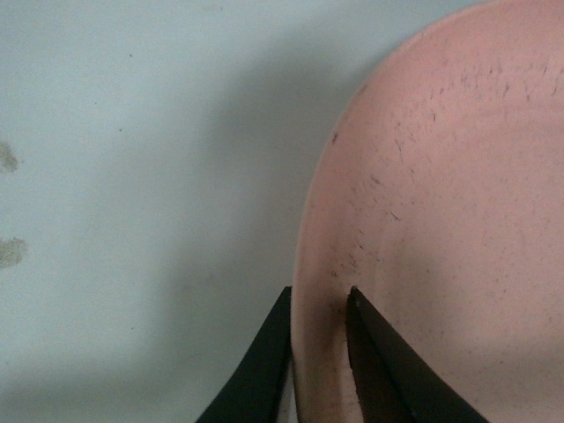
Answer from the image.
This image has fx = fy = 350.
As far as I can tell, the point at (66, 69) is 11.8 cm from the camera.
Between the point at (146, 50) and the point at (278, 375), the one that lies farther from the camera is the point at (146, 50).
From the lens, the point at (78, 215) is about 10.7 cm away.
The distance between the lens and the point at (494, 26) is 11.4 cm.
The distance between the lens and the point at (115, 118) is 11.7 cm.
